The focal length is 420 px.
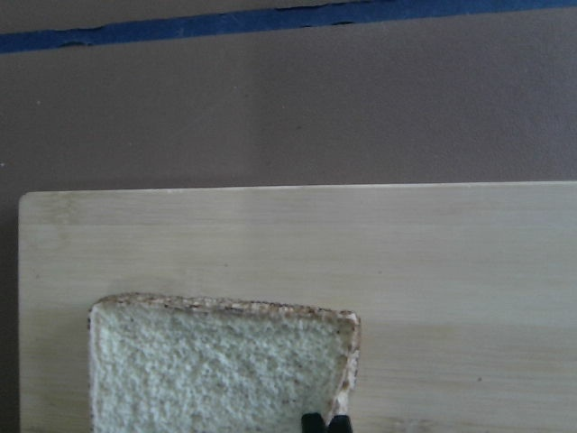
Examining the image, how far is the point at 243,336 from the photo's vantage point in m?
0.154

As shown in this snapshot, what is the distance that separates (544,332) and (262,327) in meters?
0.109

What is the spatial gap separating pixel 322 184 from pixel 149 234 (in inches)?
3.17

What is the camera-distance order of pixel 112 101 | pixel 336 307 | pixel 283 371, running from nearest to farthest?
pixel 283 371
pixel 336 307
pixel 112 101

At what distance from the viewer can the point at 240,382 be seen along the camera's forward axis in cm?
15.4

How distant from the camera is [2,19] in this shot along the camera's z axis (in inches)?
8.55

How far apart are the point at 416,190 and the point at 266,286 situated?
7.4 cm

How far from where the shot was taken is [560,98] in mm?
172

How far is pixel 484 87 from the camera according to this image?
0.177 meters

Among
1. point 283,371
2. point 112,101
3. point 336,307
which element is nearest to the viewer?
point 283,371

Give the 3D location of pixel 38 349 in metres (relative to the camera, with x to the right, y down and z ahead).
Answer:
(-0.115, 0.062, 0.191)

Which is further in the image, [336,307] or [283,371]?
[336,307]

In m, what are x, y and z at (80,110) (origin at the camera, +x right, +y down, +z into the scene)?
(-0.105, -0.052, 0.208)

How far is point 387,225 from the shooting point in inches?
6.77

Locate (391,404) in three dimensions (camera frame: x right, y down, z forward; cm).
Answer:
(4.1, 7.7, 16.9)

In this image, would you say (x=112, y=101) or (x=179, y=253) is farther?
(x=112, y=101)

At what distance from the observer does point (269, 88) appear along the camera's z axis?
0.632ft

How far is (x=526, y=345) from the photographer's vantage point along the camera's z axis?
16.2 cm

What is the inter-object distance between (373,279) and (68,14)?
0.651 ft

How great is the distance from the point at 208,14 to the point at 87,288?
13.9cm

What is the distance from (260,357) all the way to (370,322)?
0.157 ft

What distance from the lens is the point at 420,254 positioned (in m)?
0.169

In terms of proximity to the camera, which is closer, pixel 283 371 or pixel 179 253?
pixel 283 371
